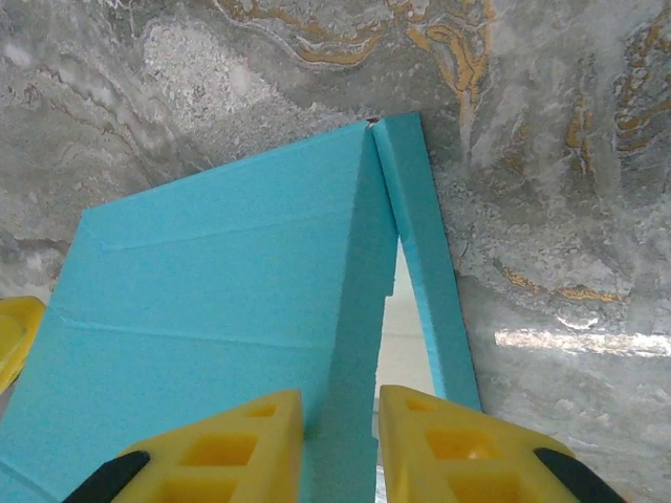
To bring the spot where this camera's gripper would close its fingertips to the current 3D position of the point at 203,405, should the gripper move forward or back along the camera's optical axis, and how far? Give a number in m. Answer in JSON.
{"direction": "forward", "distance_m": 0.029}

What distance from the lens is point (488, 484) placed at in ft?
0.194

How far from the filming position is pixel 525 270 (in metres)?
0.137

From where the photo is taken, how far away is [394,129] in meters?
0.125

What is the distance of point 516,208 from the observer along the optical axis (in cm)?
13.2

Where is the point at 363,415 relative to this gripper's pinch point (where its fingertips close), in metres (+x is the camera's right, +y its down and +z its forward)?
(0.006, 0.008, 0.015)

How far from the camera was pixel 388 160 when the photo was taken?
0.124 metres

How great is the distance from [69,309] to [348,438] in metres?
0.165

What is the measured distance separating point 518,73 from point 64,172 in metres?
0.300

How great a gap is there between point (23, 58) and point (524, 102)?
30.8 centimetres

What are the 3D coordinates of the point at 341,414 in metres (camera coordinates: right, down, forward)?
(0.001, 0.041, 0.102)

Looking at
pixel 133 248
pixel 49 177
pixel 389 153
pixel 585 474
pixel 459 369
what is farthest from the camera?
pixel 49 177

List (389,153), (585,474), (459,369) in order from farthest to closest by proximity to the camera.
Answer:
(459,369), (389,153), (585,474)

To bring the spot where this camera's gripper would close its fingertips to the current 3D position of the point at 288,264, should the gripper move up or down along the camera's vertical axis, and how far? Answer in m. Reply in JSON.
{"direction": "up", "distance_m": 0.032}

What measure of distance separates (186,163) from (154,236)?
0.056 meters

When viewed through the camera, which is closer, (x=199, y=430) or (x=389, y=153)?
(x=199, y=430)

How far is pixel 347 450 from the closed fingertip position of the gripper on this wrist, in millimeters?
17

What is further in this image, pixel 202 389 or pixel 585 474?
pixel 202 389

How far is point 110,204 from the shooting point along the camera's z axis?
0.694 ft

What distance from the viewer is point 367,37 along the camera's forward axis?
0.138 m

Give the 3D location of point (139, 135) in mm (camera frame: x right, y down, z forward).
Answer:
(-110, -65, 226)

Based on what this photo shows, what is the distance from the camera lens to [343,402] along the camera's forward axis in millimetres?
103

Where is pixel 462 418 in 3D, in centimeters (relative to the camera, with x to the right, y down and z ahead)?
(2.3, 3.0, 7.4)

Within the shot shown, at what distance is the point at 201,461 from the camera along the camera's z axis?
7.0 cm

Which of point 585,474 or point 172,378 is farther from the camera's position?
point 172,378

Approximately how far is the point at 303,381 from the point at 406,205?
6.1 cm

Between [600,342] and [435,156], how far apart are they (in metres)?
0.081
